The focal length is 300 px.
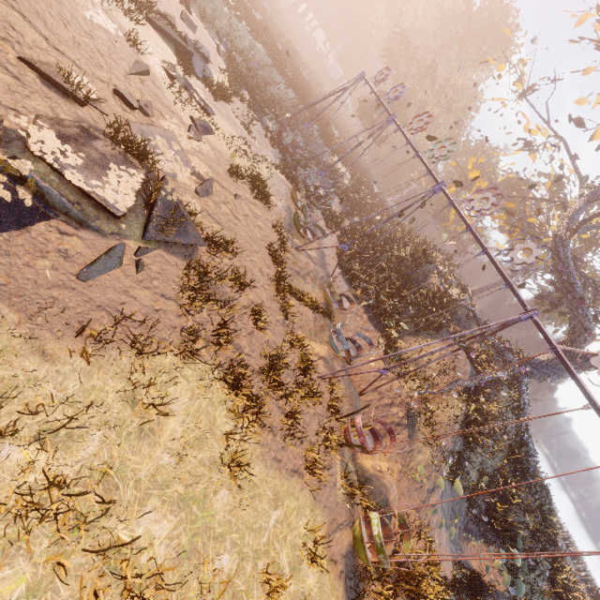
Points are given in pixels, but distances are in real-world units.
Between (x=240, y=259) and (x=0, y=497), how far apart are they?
23.3 feet

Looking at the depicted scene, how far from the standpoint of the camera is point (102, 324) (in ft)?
16.5

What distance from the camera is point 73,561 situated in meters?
3.53

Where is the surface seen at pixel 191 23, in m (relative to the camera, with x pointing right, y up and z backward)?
(-5.79, 14.77, -16.05)

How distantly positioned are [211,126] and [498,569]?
21.9 meters

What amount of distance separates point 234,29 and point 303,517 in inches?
1116

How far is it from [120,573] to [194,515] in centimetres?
117

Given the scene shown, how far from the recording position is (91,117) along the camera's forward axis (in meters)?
7.04

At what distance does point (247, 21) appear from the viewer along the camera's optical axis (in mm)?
23734

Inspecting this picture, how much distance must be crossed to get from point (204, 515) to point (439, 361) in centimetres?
1451

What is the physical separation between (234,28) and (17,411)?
26.9 metres

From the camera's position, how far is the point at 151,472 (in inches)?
181

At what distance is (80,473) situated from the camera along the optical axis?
393 centimetres

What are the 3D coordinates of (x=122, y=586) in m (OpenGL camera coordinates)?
(-2.22, -3.59, -3.76)

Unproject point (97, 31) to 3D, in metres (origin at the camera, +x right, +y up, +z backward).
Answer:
(-5.98, 7.95, -8.88)

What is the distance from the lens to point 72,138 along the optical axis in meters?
6.21

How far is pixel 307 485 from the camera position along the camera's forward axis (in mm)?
7059

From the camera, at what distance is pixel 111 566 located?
12.4 feet

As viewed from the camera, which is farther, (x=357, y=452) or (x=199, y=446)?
(x=357, y=452)

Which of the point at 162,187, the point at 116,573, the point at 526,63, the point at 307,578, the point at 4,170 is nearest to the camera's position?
the point at 116,573

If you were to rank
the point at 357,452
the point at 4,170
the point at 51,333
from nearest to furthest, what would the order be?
the point at 51,333 → the point at 4,170 → the point at 357,452

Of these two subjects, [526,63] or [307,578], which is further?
[526,63]

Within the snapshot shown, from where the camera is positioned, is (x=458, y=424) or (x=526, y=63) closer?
(x=458, y=424)
